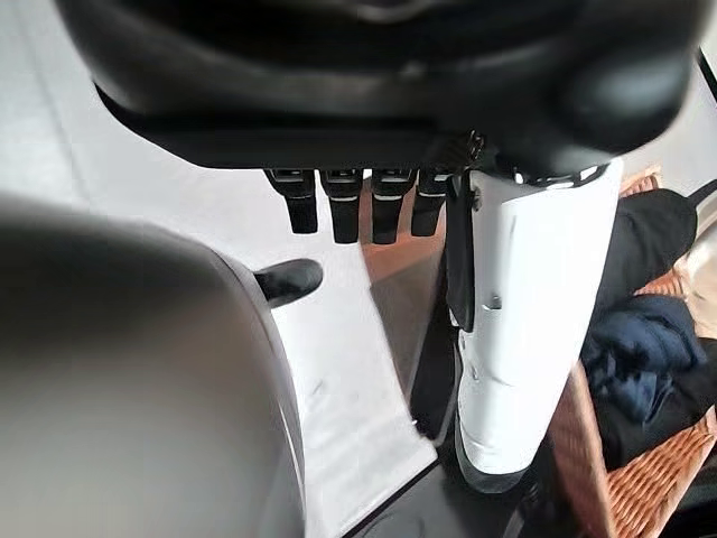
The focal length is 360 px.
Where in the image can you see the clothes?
[638, 349]

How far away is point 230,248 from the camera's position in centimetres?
51.4

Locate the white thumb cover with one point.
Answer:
[532,325]

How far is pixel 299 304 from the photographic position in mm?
546

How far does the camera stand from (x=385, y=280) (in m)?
0.61

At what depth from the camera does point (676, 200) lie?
40.0 centimetres

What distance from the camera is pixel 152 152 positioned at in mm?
487

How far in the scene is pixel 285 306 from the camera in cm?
53.7
